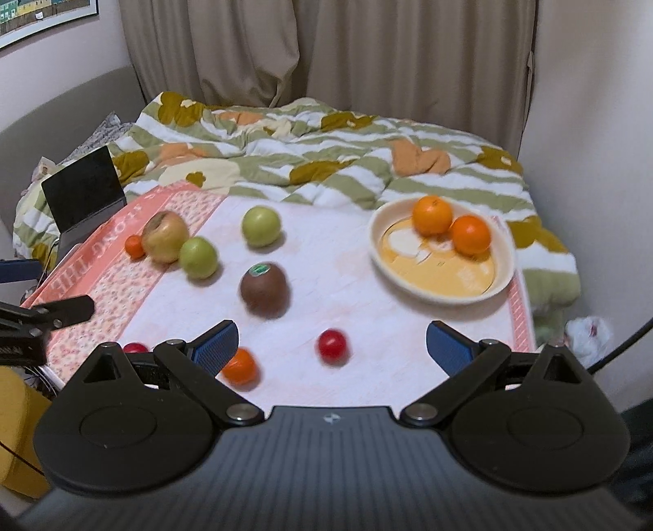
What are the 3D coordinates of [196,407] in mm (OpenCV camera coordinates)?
(-29, 33, 54)

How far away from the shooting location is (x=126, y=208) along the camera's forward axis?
1.546 feet

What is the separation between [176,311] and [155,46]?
173.6cm

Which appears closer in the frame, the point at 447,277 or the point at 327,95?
the point at 447,277

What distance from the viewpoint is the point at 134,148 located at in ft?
3.42

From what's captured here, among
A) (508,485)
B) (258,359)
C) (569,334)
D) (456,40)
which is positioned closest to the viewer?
(508,485)

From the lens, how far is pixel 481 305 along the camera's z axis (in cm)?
33.4

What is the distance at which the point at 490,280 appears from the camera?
354 mm

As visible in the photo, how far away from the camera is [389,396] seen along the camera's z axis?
0.854 feet

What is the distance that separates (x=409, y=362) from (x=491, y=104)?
4.732ft

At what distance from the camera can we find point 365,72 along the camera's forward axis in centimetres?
129.7

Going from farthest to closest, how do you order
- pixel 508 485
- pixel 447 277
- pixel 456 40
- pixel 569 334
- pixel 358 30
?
pixel 358 30
pixel 456 40
pixel 569 334
pixel 447 277
pixel 508 485

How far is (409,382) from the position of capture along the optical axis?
0.885ft

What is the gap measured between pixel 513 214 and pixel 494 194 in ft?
0.33

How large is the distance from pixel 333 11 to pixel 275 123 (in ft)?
2.04

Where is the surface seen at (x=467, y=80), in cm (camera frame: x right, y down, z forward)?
(65.7, -82.2, 119.6)

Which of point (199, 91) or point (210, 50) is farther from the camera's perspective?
point (199, 91)

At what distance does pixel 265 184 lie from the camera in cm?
88.0

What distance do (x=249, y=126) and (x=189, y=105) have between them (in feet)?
0.98

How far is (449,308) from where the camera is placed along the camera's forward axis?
333 millimetres

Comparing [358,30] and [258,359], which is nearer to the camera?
[258,359]

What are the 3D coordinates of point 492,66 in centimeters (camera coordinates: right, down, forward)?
(75.6, -86.6, 108.9)

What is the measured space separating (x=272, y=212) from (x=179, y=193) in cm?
24.4
